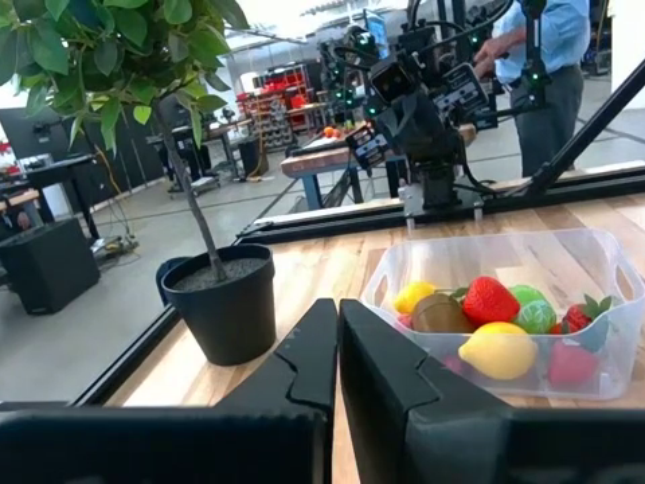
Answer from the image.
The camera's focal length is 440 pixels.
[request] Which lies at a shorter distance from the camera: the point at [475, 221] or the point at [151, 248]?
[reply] point at [475, 221]
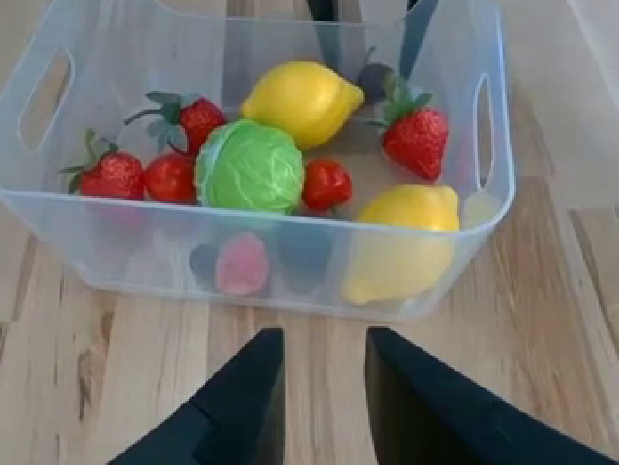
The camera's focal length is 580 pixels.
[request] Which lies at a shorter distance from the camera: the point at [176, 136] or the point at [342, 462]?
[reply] point at [342, 462]
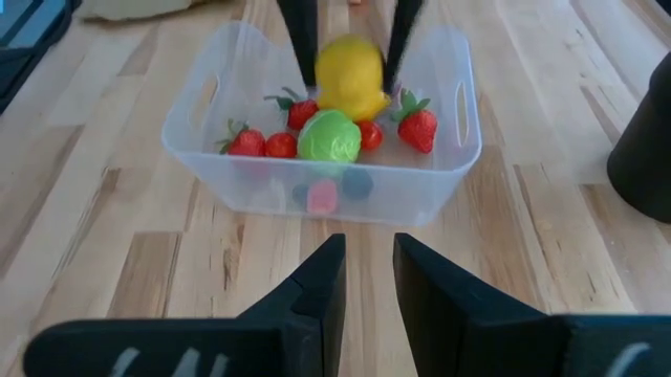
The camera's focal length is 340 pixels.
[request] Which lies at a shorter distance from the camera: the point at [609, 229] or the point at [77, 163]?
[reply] point at [609, 229]
